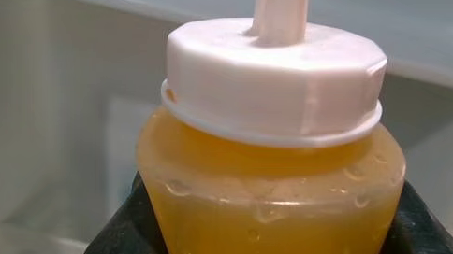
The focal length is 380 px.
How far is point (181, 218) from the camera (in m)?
0.06
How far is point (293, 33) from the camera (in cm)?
6.1
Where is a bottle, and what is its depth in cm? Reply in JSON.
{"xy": [272, 169], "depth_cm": 5.6}
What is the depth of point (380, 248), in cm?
6.5
